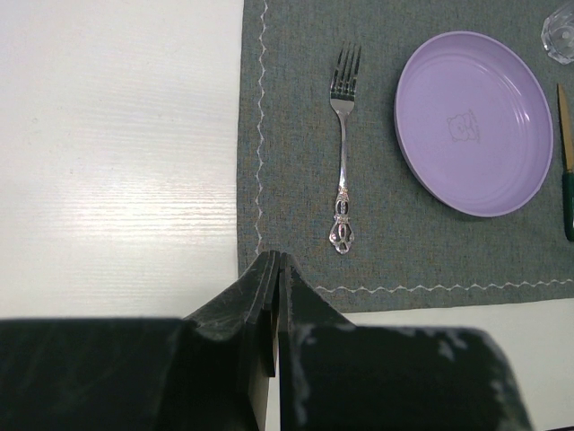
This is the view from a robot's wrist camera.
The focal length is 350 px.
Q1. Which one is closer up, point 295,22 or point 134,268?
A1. I'd say point 134,268.

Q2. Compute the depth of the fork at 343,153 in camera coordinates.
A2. The depth is 0.342 m.

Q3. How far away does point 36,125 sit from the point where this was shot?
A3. 0.277 m, roughly.

